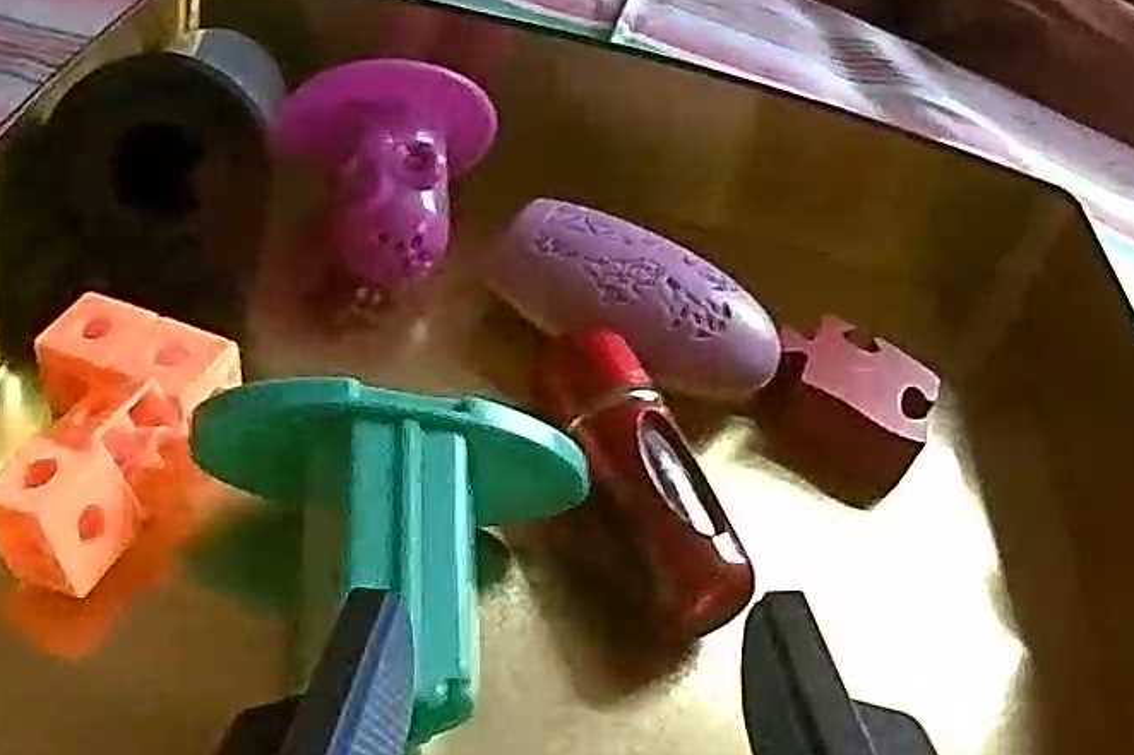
Is the claim 'the green cup-like toy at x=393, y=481 is not on the left side of the photo' correct?
[A] no
[B] yes
[A]

If the green cup-like toy tows the red bottle at x=650, y=488 behind it, which way is the pair heading in the image, left or right?
[A] left
[B] right
[A]

